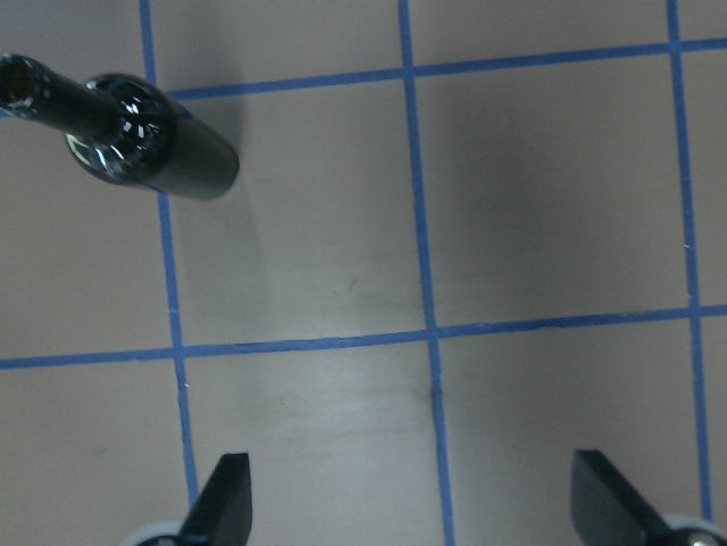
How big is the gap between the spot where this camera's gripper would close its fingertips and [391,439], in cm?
35.1

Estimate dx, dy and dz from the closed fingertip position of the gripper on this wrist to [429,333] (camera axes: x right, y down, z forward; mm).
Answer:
(46, -1, 331)

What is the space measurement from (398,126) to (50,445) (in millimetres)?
453

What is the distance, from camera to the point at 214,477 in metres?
0.131

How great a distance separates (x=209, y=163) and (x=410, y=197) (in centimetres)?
18.0

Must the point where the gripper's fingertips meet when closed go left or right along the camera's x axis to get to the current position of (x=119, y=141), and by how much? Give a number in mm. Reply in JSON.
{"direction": "left", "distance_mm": 161}

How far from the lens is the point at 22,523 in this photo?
0.513m

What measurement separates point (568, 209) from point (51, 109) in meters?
0.408

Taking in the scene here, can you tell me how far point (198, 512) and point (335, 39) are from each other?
0.455m

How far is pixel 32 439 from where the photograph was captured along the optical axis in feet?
1.671

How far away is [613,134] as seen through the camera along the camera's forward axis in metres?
0.478

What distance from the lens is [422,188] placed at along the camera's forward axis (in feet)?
1.594

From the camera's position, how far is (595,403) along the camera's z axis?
489 mm

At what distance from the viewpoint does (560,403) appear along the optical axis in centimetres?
49.0

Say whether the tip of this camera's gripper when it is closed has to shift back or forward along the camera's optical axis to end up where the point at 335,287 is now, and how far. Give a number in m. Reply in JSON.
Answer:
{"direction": "forward", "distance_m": 0.332}

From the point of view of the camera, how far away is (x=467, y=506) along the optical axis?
497mm

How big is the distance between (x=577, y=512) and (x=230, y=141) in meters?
0.437

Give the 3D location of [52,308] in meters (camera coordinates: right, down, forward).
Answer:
(-0.303, 0.035, 0.503)

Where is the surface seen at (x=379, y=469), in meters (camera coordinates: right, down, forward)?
(0.011, 0.187, 0.499)

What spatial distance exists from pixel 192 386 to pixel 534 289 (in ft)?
1.099

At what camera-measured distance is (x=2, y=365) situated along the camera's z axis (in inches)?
19.95

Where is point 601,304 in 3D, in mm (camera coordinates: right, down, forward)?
(215, 30, 485)
